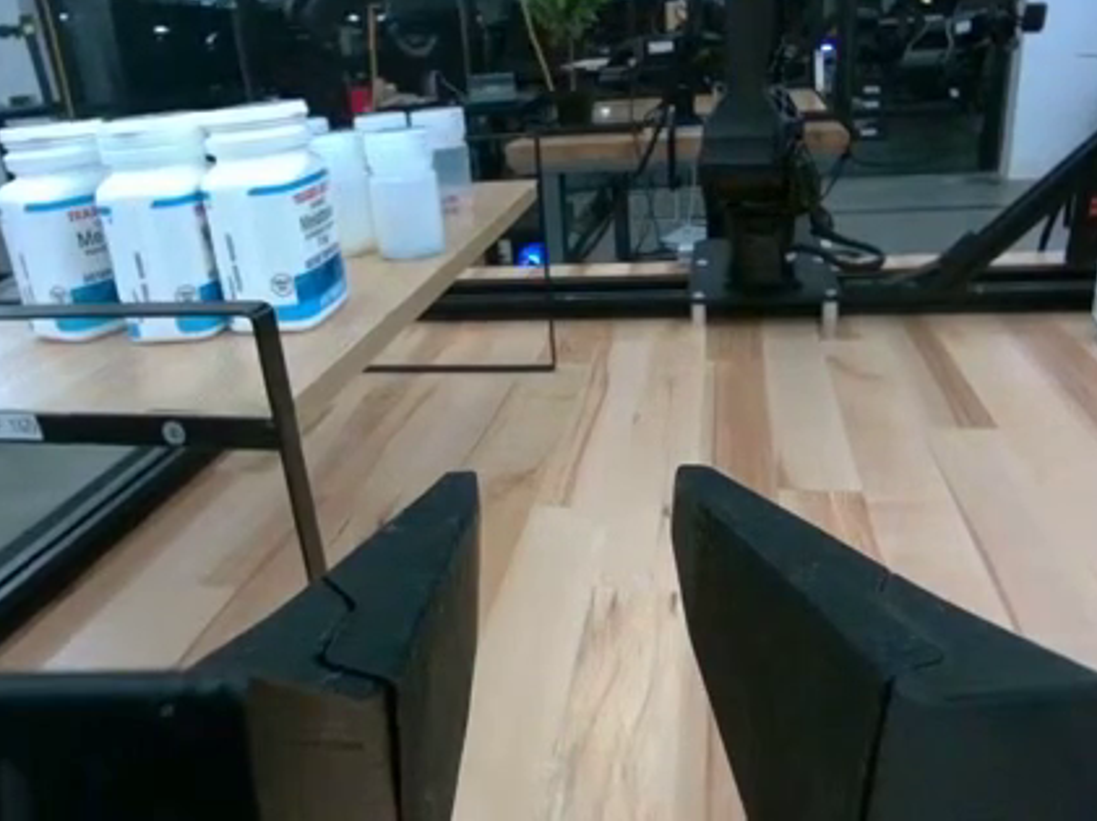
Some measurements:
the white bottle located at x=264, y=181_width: 47 mm
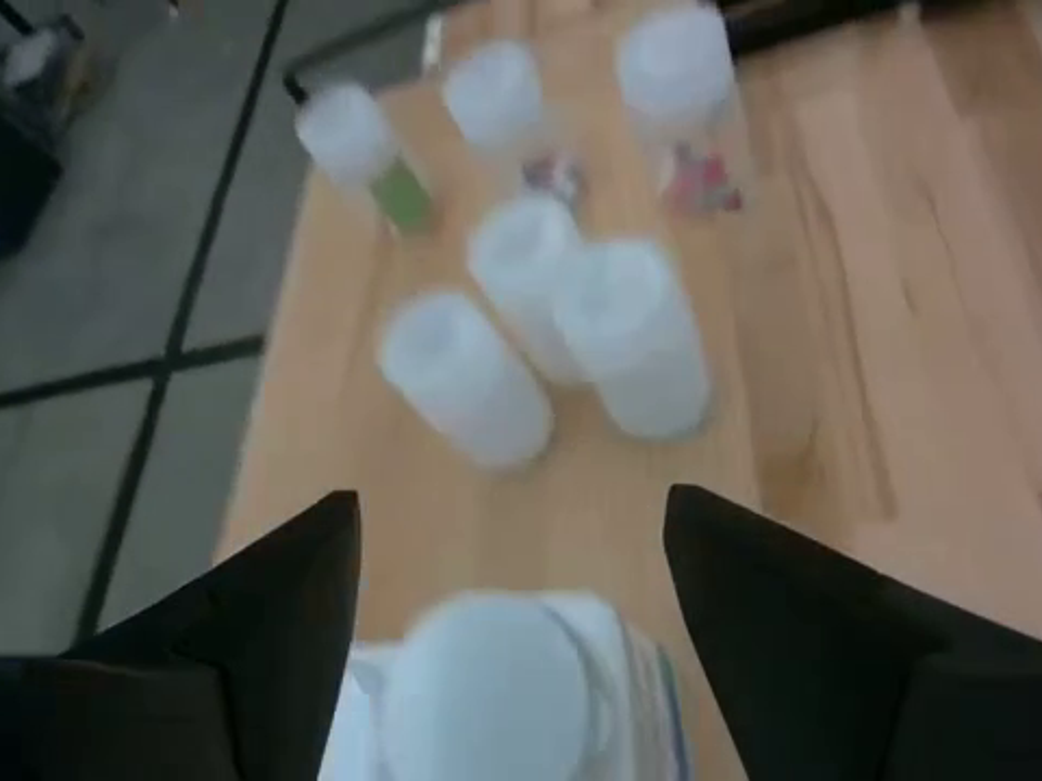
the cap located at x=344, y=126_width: 32 mm
